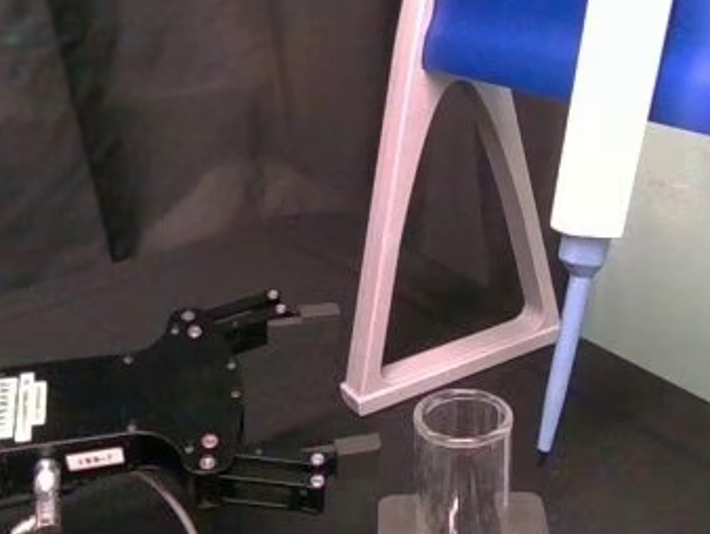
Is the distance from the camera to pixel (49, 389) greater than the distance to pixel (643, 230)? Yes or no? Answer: no
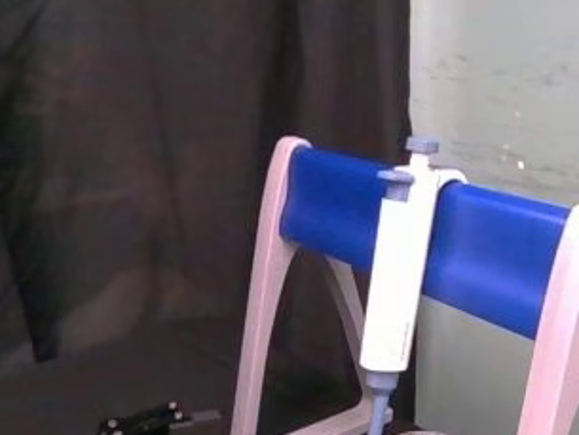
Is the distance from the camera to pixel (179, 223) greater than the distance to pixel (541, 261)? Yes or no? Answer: yes
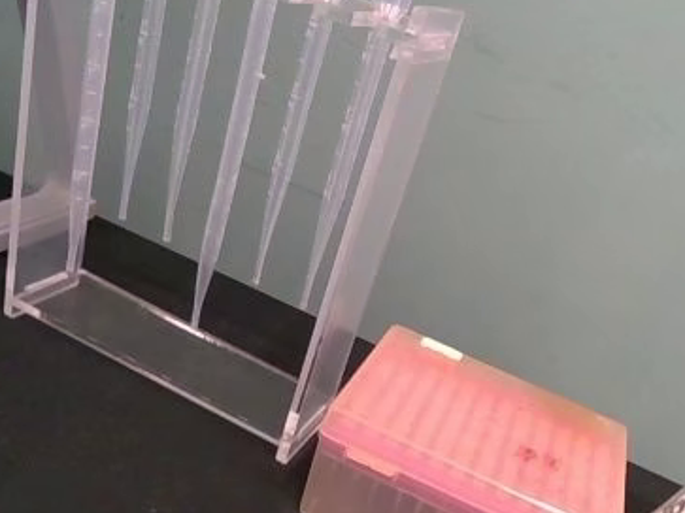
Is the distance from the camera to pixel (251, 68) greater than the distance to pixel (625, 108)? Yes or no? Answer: no
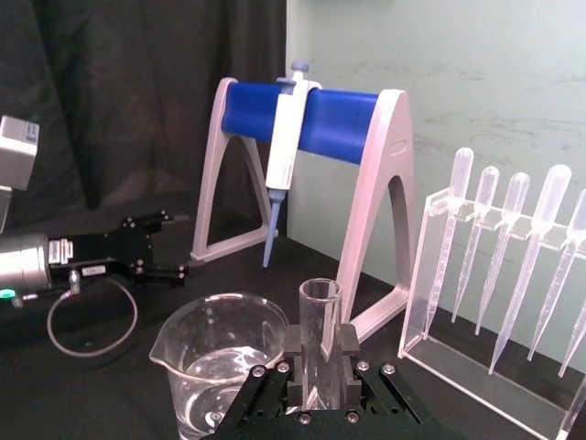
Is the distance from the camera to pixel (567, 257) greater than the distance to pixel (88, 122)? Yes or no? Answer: no
